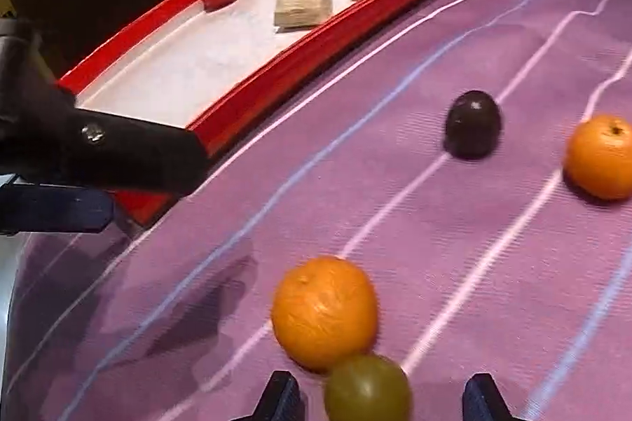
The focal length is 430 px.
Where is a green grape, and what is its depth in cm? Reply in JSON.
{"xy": [368, 402], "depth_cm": 11.1}
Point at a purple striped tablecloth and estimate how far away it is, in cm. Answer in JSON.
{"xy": [630, 19], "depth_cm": 22.6}
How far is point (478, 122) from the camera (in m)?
0.163
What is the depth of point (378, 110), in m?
0.195
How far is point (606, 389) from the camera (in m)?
0.119
